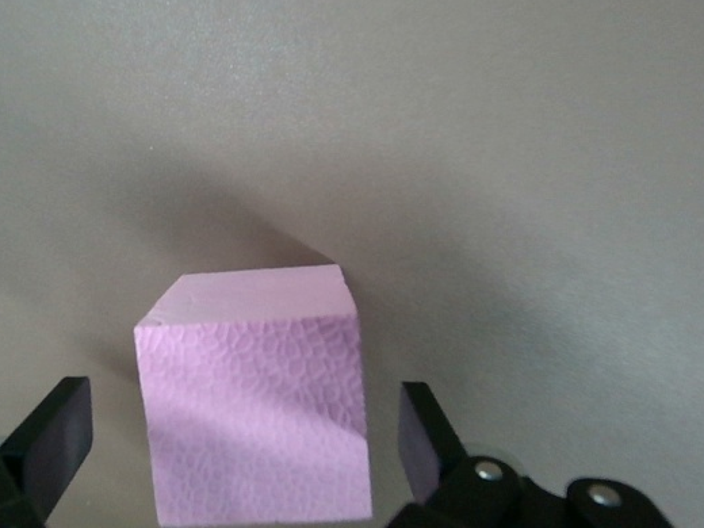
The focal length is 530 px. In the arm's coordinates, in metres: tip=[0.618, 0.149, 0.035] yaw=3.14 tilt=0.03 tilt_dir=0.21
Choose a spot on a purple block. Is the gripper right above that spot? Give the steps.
Purple block: pixel (249, 358)
Going straight down, the gripper lands at: (246, 407)
Error right in the image ≈ 0.004 m
Error up in the image ≈ 0.024 m
Image right, in the arm's axes = (cos(yaw), sin(yaw)) = (cos(3.14), sin(3.14)) = (-1.000, 0.002)
Image up, in the arm's axes = (-sin(yaw), cos(yaw)) = (-0.002, -1.000)
Move = error right * image right + error up * image up = 0.004 * (-1.000, 0.002) + 0.024 * (-0.002, -1.000) = (-0.004, -0.024) m
Goal = tip + move = (0.618, 0.149) + (-0.004, -0.024) = (0.614, 0.125) m
Distance to move = sqrt((-0.004)^2 + (-0.024)^2) = 0.024 m
Lined up (within 0.02 m)? 0.024 >= 0.02, so no
